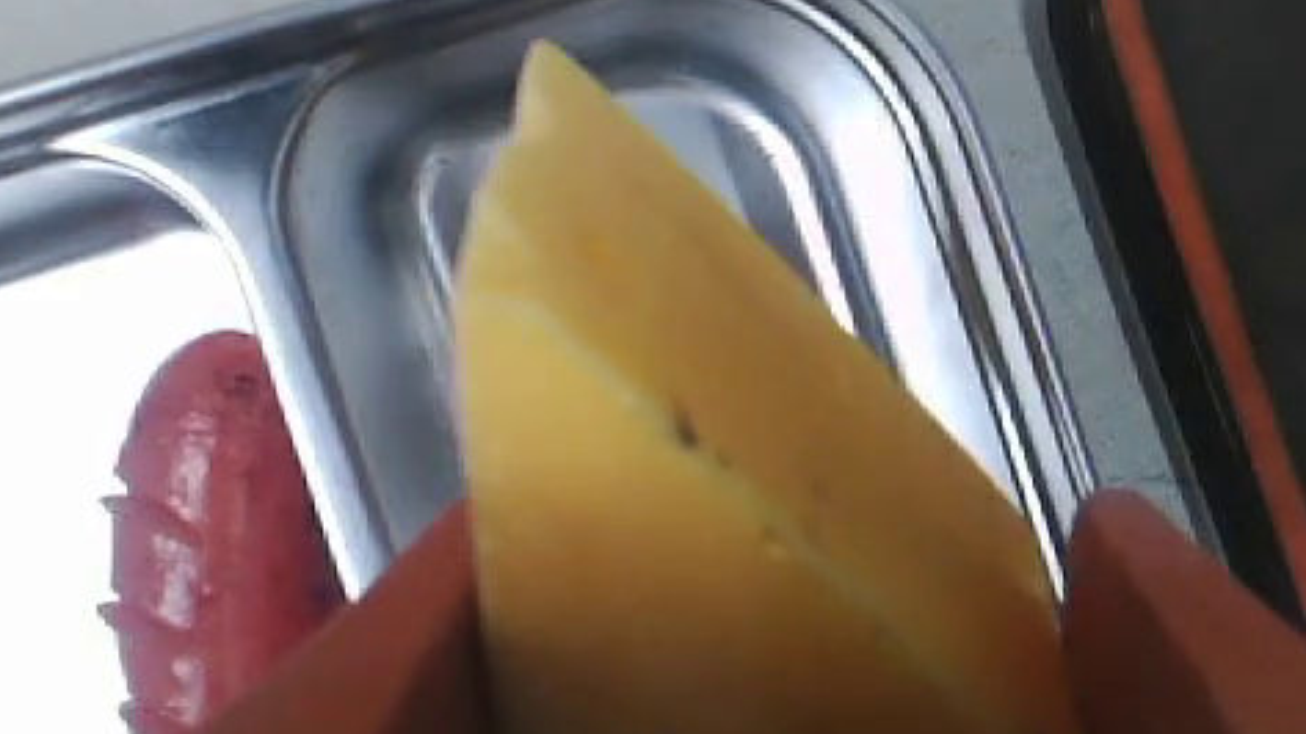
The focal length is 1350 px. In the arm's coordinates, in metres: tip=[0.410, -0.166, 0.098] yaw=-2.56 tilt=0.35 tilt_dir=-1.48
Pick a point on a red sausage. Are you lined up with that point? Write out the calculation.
Red sausage: pixel (225, 578)
Going straight down, the gripper lands at: (800, 600)
Offset right in the image ≈ -0.066 m
Offset up in the image ≈ -0.019 m
Image right, in the arm's axes = (cos(yaw), sin(yaw)) = (cos(-2.56), sin(-2.56)) = (-0.836, -0.549)
Image up, in the arm's axes = (-sin(yaw), cos(yaw)) = (0.549, -0.836)
Move = offset right × image right + offset up × image up = -0.066 × (-0.836, -0.549) + (-0.019) × (0.549, -0.836) = (0.045, 0.052) m
Goal = tip + move = (0.410, -0.166) + (0.045, 0.052) = (0.455, -0.114) m
Distance to move = √(0.045² + 0.052²) = 0.069 m
Lined up (within 0.02 m)? 0.069 ≥ 0.02, so no
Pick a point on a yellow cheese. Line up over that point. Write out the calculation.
Yellow cheese: pixel (771, 616)
Going straight down, the gripper lands at: (800, 600)
Offset right in the image ≈ -0.007 m
Offset up in the image ≈ 0.006 m
Image right, in the arm's axes = (cos(yaw), sin(yaw)) = (cos(-2.56), sin(-2.56)) = (-0.836, -0.549)
Image up, in the arm's axes = (-sin(yaw), cos(yaw)) = (0.549, -0.836)
Move = offset right × image right + offset up × image up = -0.007 × (-0.836, -0.549) + 0.006 × (0.549, -0.836) = (0.009, -0.001) m
Goal = tip + move = (0.410, -0.166) + (0.009, -0.001) = (0.419, -0.167) m
Distance to move = √(0.009² + (-0.001)²) = 0.009 m
Lined up already (within 0.02 m)? 0.009 < 0.02, so yes
